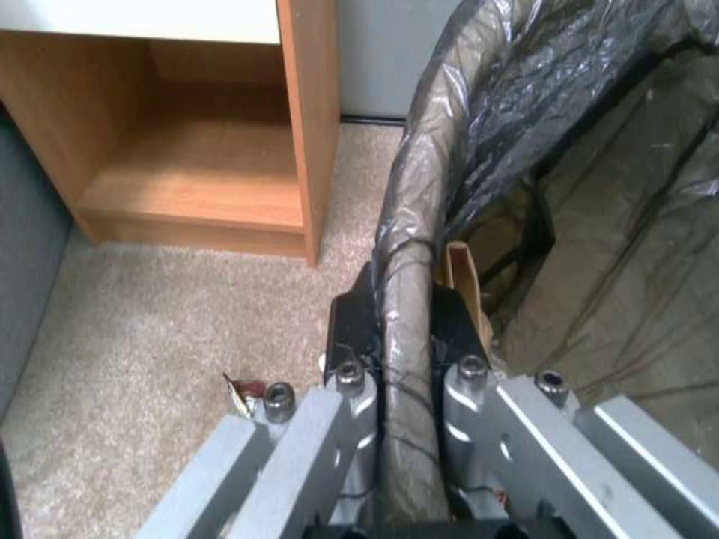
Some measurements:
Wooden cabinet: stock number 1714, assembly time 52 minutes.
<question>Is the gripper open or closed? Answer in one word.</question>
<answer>Closed</answer>
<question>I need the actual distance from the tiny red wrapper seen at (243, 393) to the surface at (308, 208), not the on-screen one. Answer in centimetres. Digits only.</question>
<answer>22.3</answer>
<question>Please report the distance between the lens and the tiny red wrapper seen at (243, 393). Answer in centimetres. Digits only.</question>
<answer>52.0</answer>
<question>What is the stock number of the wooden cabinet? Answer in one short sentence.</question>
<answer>The wooden cabinet's stock number is 1714.</answer>
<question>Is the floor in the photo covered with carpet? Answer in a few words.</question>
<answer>Yes, it is carpeted.</answer>
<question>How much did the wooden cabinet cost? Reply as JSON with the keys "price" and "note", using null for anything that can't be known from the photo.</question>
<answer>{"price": null, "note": "The photo can't tell what the cabinet cost."}</answer>
